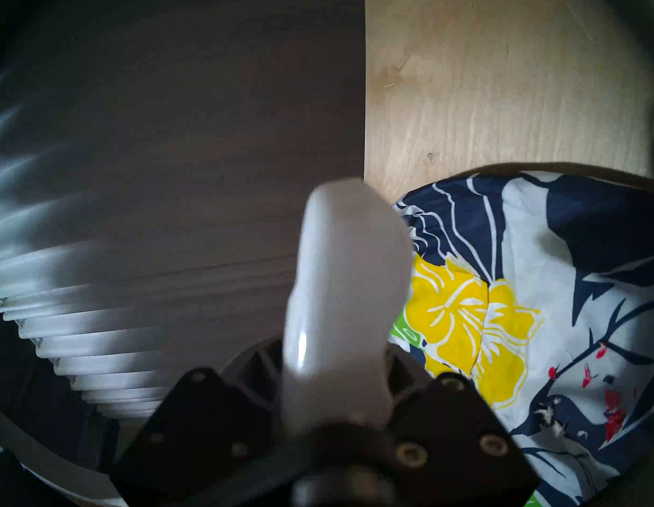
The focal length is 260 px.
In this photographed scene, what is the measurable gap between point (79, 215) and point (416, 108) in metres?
1.37

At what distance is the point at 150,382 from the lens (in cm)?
164.7

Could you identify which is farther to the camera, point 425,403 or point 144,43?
point 144,43

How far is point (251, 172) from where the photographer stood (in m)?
1.02

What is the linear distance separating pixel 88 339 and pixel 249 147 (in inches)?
60.34

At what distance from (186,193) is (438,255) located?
1.06 metres

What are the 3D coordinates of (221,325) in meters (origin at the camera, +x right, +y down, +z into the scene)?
(-0.605, 0.413, 1.444)

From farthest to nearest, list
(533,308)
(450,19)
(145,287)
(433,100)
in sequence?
(145,287) > (433,100) > (450,19) > (533,308)

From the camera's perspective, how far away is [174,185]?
985 mm

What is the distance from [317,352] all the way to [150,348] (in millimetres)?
1831

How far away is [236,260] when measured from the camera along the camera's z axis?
1227 mm

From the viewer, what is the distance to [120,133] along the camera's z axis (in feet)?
2.72

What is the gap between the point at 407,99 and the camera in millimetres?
259

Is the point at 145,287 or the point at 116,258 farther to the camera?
the point at 145,287

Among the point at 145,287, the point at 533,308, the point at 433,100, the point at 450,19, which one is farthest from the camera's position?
the point at 145,287

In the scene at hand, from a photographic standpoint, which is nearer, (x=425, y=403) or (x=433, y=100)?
(x=425, y=403)

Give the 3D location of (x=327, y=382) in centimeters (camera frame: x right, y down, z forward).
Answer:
(0.0, 3.7, 7.3)

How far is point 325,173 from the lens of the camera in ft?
3.54

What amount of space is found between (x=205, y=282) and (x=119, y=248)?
0.42 meters

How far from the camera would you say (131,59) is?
2.260ft

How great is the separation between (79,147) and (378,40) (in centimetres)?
115.4

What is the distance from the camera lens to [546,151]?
12.6cm

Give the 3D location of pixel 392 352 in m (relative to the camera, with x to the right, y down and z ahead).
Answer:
(0.026, 0.039, 0.098)
